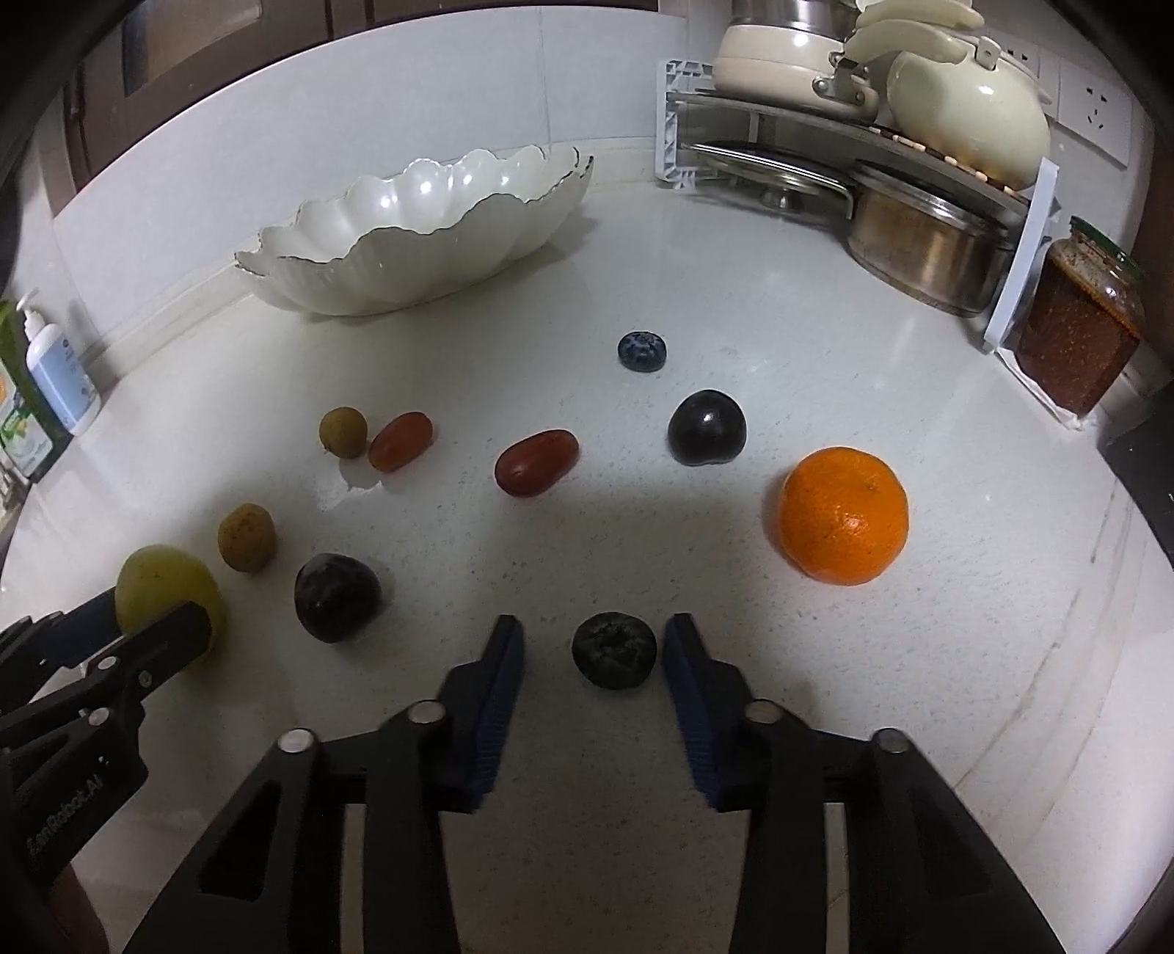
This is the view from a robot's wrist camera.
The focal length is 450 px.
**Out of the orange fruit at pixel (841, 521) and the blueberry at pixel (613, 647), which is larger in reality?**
orange fruit

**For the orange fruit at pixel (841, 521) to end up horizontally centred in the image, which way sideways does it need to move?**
left

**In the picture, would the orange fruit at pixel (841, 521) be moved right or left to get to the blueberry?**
left

